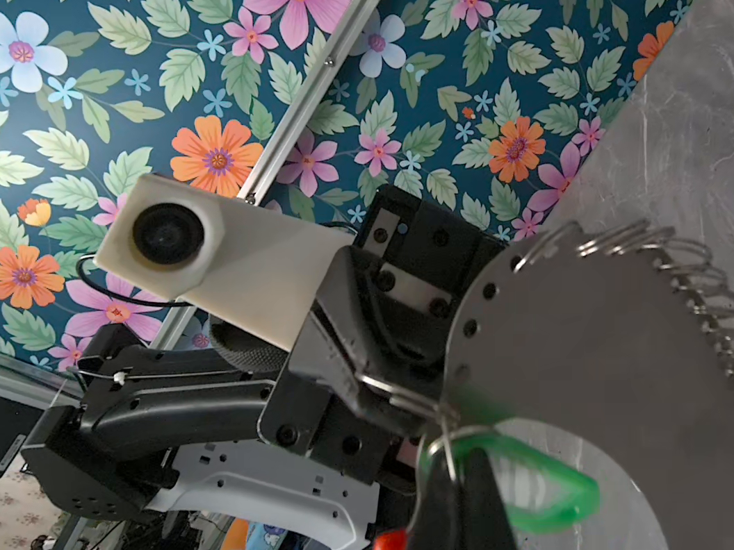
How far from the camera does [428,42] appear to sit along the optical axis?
636mm

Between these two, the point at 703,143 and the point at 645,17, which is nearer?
the point at 703,143

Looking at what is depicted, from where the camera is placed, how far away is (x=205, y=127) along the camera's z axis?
672 mm

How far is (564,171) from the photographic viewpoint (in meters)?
0.733

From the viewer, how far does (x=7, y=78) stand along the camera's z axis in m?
0.638

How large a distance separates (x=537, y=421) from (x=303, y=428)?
0.097 m

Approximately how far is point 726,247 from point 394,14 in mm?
496

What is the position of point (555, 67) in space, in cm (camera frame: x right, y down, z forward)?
(29.5, -30.4, 65.9)

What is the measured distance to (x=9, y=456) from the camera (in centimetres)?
93.4

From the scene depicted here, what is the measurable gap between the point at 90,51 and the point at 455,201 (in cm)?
52.1

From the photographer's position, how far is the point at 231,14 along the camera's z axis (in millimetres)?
611

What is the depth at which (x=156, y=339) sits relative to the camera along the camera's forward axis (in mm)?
778

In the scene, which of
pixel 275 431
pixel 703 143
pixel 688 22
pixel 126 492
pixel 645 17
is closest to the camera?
pixel 275 431

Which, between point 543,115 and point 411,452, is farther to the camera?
point 543,115

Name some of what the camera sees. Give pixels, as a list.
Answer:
- green-tagged key (548, 496)

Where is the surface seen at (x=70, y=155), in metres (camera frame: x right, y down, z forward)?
(-0.375, -0.153, 0.680)

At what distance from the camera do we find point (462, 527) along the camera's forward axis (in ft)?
0.253

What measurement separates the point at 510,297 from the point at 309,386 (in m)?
0.096
